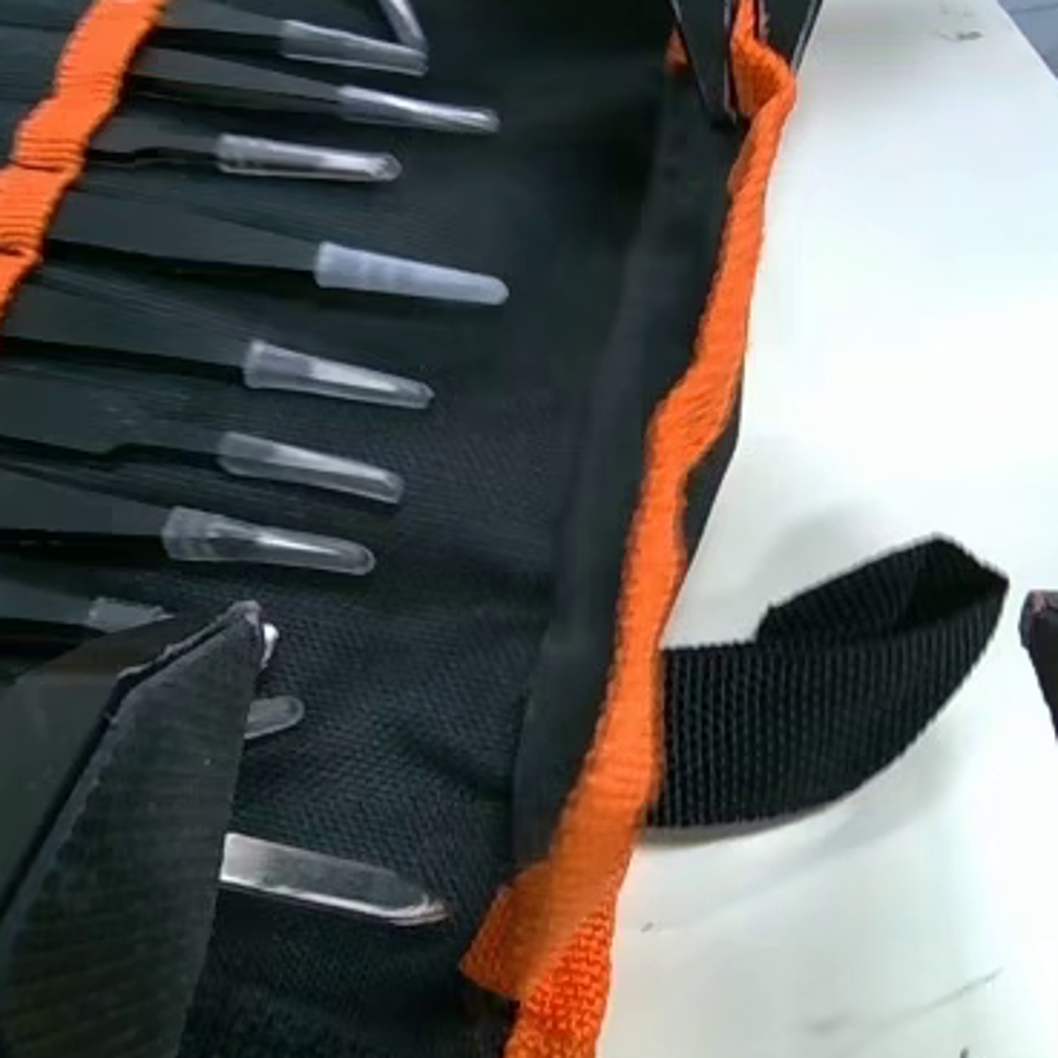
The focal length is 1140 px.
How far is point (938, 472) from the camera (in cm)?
15.1
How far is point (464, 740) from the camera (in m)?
0.12
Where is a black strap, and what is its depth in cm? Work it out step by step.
Position in the image: (783, 720)
Edge pixels: (783, 604), (862, 780)
Size in pixels = √((862 − 783)² + (780 − 604)²) = 193 px
True size ≈ 2.2 cm
Depth = focal length × true size ÷ size in pixels = 1140 × 2.2 ÷ 193 = 13.0 cm
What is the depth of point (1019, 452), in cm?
15.3
